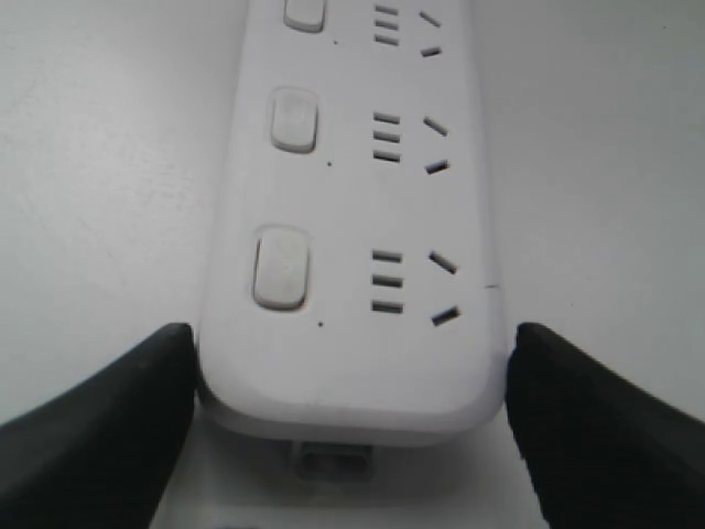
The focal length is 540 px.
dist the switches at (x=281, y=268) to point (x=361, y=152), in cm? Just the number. 3.9
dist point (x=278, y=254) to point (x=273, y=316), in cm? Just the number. 1.5
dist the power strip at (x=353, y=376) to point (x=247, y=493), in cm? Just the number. 4.2
